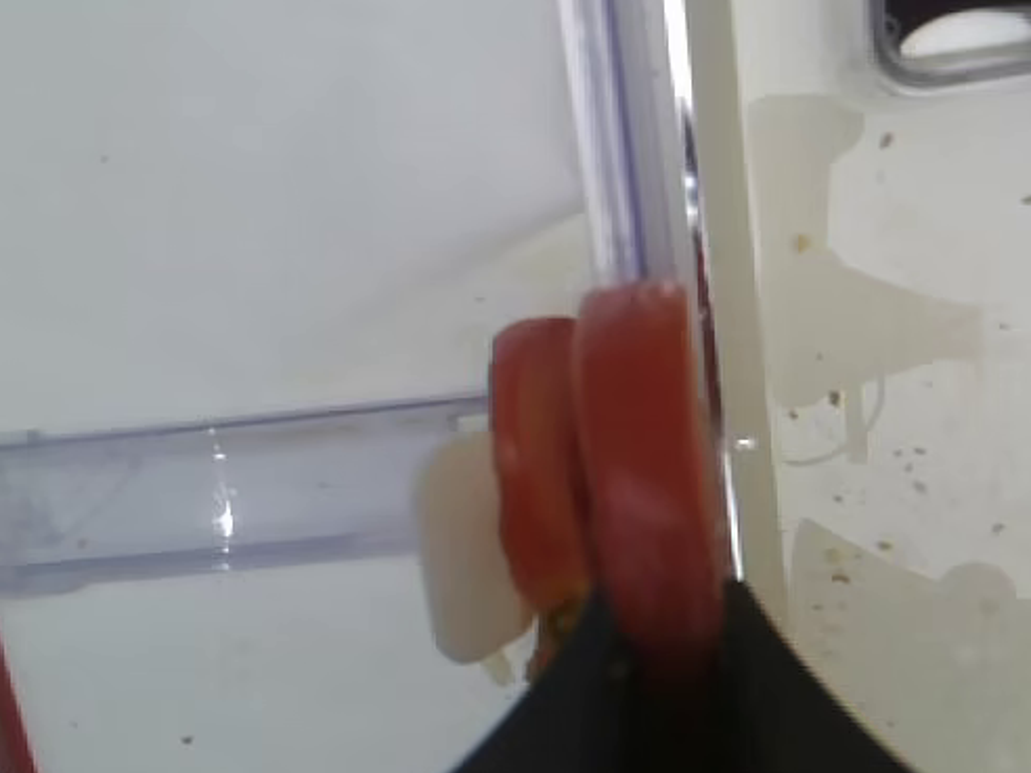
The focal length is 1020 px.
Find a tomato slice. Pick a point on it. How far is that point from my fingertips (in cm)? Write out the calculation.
Where the fingertips would meet: pixel (675, 654), depth: about 12.1 cm
Tomato slice: pixel (656, 518), depth: about 10.5 cm
Forward = object depth - fingertip depth = 10.5 - 12.1 = -1.6 cm
Right of the fingertips: about -0.2 cm
Down from the fingertips: about -1.8 cm
Straight-line distance = sqrt(forward^2 + right^2 + down^2) = sqrt((-1.6)^2 + (-0.2)^2 + (-1.8)^2) = 2.4 cm
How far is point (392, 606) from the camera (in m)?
0.235
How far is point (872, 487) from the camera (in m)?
0.217
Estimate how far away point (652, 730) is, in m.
0.105
